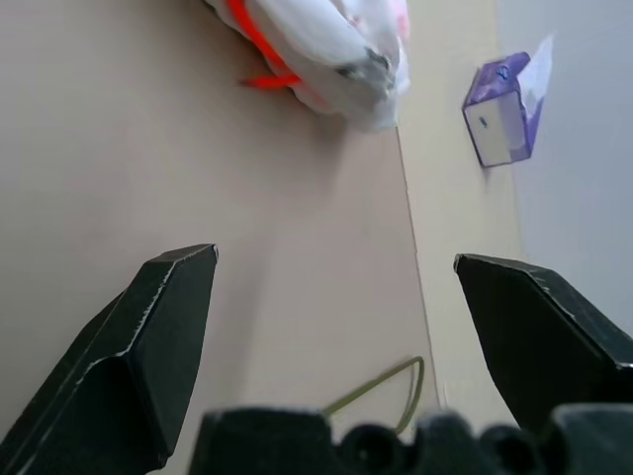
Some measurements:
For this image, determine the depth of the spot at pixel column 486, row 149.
Approx. 48.8 cm.
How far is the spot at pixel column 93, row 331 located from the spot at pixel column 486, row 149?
Approx. 50.9 cm.
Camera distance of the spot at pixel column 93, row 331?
Approx. 6.2 cm.
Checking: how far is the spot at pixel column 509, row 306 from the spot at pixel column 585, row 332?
Approx. 1.8 cm.
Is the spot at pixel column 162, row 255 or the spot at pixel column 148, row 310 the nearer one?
The spot at pixel column 148, row 310.
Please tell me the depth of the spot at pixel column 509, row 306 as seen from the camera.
Approx. 7.8 cm.
